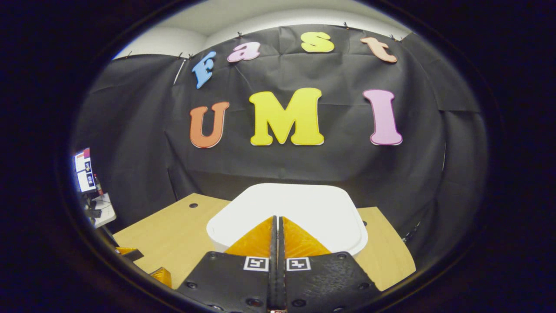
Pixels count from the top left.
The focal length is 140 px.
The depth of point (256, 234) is 0.11 m.
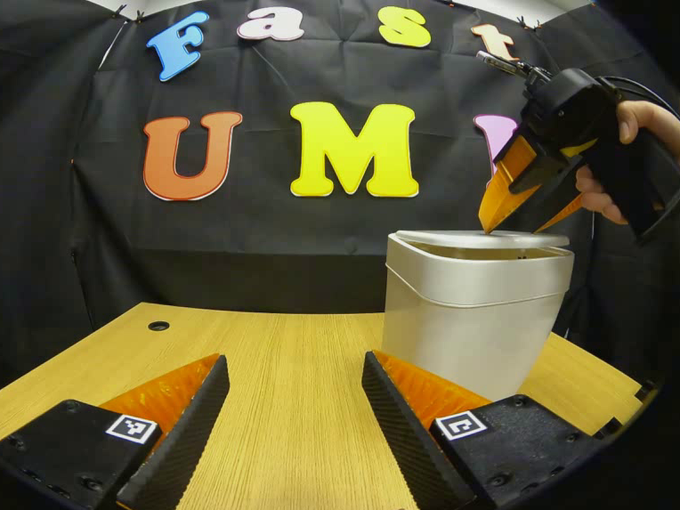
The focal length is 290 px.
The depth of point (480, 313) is 0.23 m.
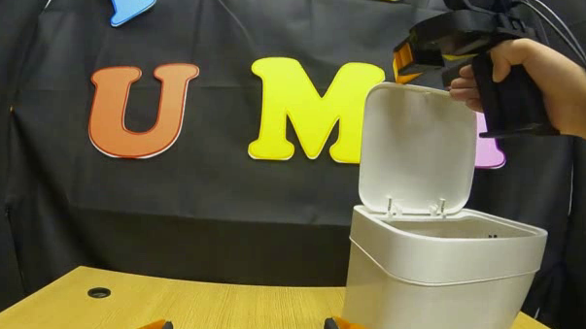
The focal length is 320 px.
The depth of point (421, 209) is 0.41 m.
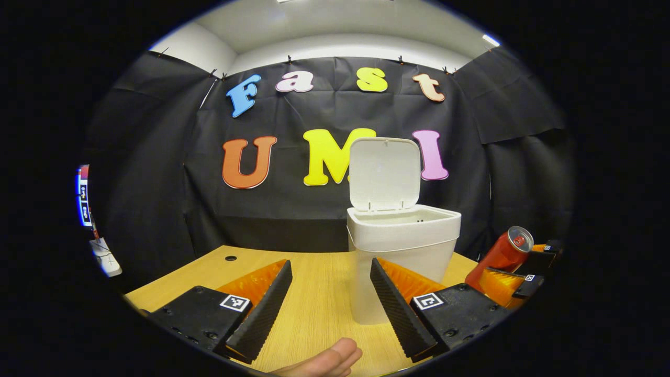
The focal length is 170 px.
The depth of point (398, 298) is 0.08 m.
